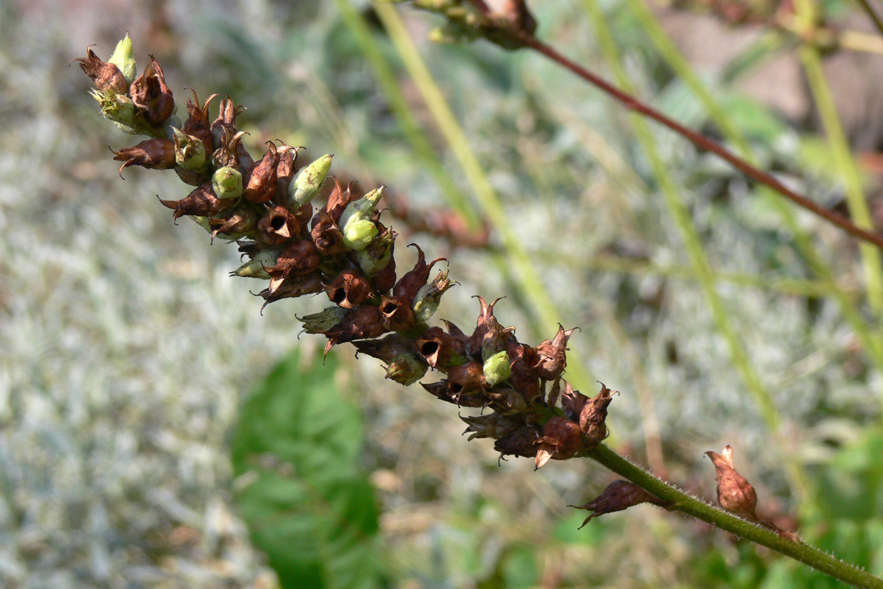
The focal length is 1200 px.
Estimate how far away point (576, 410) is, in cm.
15.8
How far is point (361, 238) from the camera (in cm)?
14.9
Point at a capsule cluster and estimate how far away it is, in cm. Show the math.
Location: (346, 265)
Edges: (81, 62), (584, 447)
Size in the image = √((584 - 81)² + (447 - 62)²) = 633 px
True size ≈ 8.1 cm
Distance = focal length × true size / size in the image = 1200 × 8.1 / 633 = 15.4 cm
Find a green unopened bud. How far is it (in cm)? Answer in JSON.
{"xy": [360, 221], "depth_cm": 15.0}
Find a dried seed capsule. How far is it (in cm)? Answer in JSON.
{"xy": [308, 181], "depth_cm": 15.3}
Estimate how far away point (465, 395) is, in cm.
15.3
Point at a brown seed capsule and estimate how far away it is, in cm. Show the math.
Location: (618, 499)
Edges: (567, 506), (668, 502)
Size in the image = √((668 - 567)² + (506 - 502)²) = 101 px
True size ≈ 1.3 cm
Distance = focal length × true size / size in the image = 1200 × 1.3 / 101 = 15.4 cm
